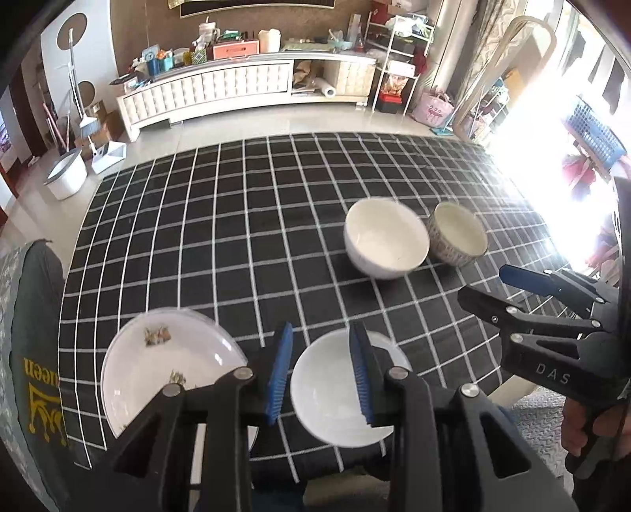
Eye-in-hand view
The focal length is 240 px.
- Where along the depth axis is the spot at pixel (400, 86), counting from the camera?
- 1.369 m
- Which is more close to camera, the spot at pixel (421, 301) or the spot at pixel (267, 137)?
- the spot at pixel (421, 301)
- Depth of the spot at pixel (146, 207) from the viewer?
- 0.336 m
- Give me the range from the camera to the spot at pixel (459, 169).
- 0.502 m
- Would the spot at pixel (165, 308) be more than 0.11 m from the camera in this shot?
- yep
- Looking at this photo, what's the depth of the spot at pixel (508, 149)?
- 1.480 m
